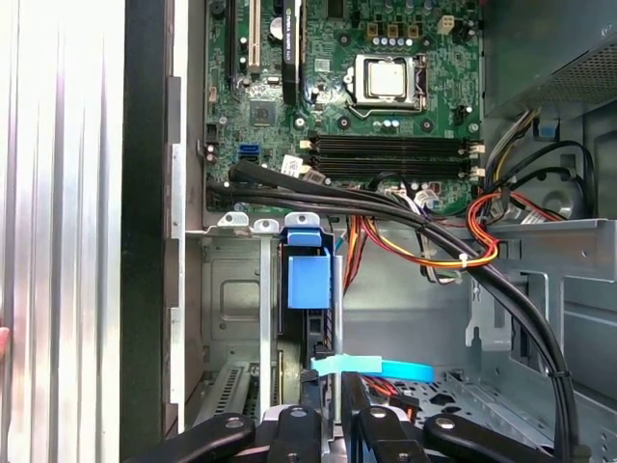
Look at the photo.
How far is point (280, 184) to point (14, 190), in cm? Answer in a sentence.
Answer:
Measured point to point, point (280, 184) and point (14, 190) are 24.8 cm apart.
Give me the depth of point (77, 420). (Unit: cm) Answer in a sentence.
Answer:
Point (77, 420) appears at a camera distance of 33.5 cm.
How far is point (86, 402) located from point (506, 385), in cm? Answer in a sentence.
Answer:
A straight line from point (86, 402) to point (506, 385) would be 35.9 cm long.
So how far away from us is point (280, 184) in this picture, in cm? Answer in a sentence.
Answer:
The depth of point (280, 184) is 26.3 cm.
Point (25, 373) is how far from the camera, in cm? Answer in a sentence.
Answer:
From where the picture was taken, point (25, 373) is about 33.1 cm away.
